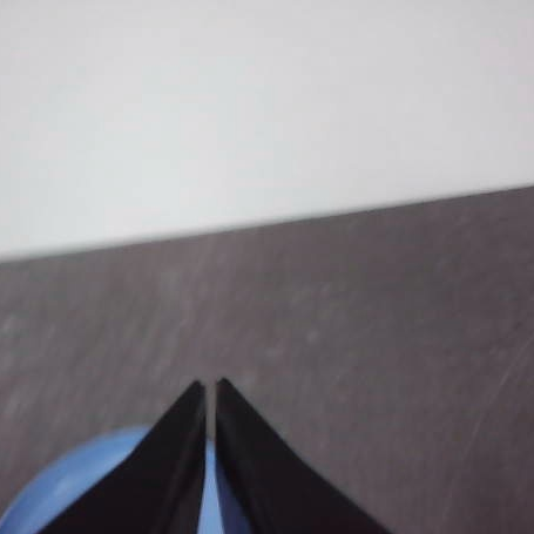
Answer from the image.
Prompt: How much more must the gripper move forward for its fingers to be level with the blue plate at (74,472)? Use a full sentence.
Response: Projected onto the approach axis, the distance from the fingertips to the blue plate at (74,472) comes to 25.1cm.

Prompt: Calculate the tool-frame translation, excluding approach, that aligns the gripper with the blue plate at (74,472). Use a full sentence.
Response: The alignment correction needed for the blue plate at (74,472) in gripper coordinates is 11.2cm to the left and 24.8cm down.

